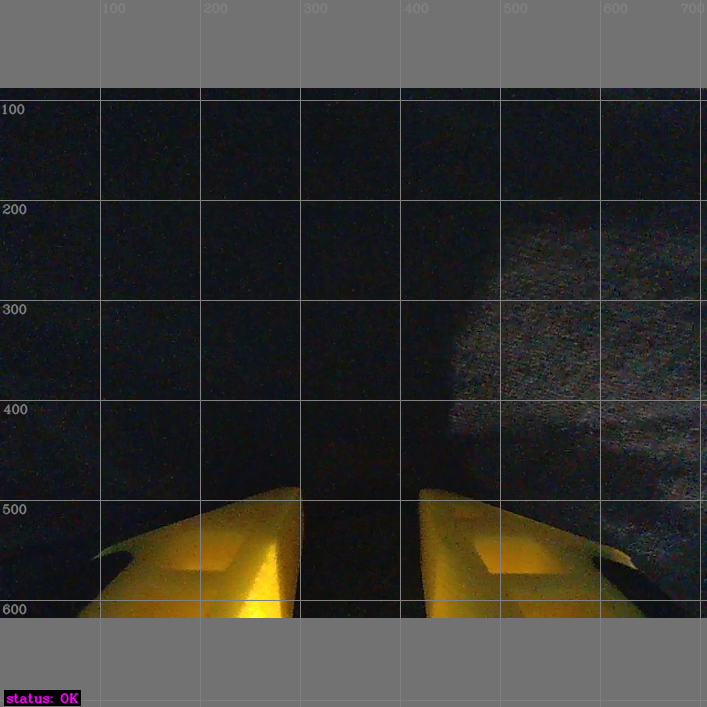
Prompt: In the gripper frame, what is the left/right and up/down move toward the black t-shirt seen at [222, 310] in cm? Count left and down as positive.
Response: (2.7, -4.2)

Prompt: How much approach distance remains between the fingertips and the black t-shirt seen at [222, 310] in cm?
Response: 0.9

